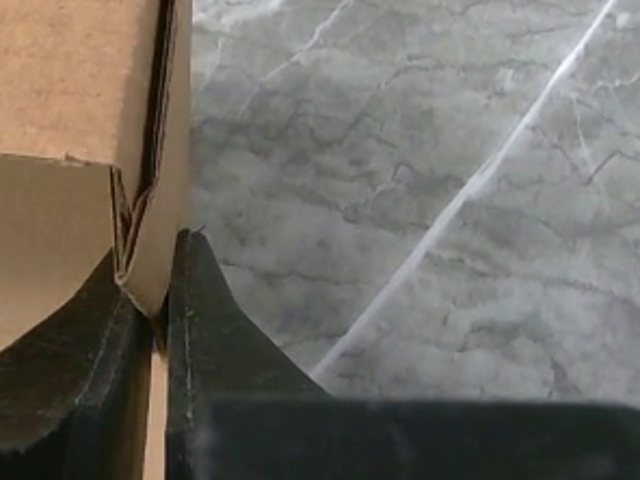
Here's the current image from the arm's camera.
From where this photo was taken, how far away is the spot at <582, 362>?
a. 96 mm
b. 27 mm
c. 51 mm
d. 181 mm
d
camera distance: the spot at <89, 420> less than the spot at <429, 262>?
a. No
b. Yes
b
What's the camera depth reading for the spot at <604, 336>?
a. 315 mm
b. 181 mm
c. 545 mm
b
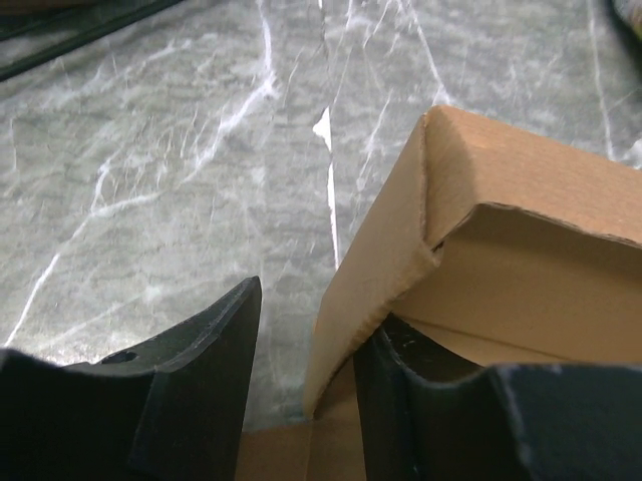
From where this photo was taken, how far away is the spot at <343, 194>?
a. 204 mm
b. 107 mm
a
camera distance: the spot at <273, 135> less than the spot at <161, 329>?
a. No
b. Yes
a
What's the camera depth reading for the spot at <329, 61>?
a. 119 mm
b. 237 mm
b
